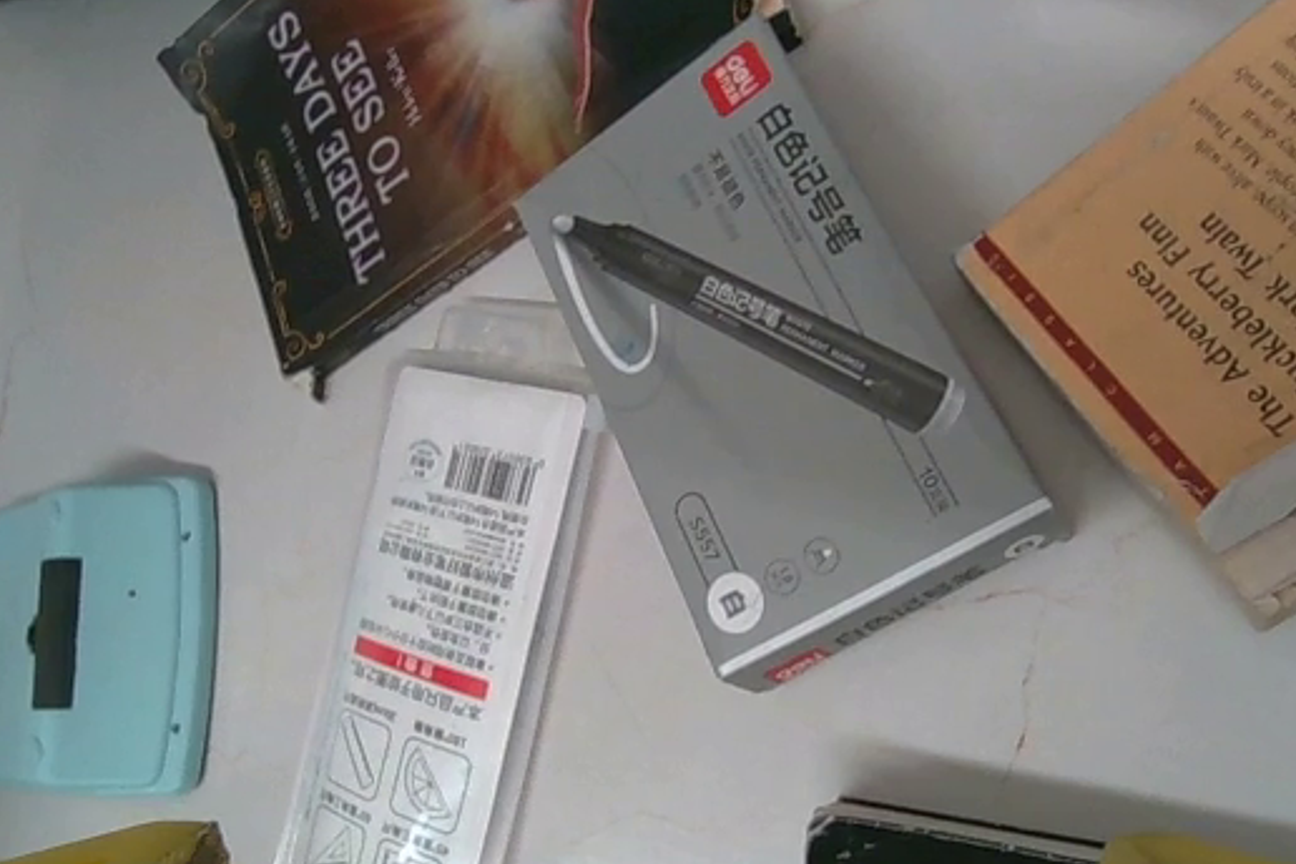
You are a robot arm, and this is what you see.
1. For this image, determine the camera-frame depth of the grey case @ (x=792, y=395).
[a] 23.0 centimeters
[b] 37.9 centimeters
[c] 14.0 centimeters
[a] 23.0 centimeters
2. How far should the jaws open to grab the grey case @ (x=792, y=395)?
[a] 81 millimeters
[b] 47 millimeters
[a] 81 millimeters
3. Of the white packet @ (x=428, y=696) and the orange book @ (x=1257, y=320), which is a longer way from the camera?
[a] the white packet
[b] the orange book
[a] the white packet
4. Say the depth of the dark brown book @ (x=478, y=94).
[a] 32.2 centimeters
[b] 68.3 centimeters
[a] 32.2 centimeters
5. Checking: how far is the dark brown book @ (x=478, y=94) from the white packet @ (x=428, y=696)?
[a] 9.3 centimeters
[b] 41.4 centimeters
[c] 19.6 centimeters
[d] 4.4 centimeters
[c] 19.6 centimeters
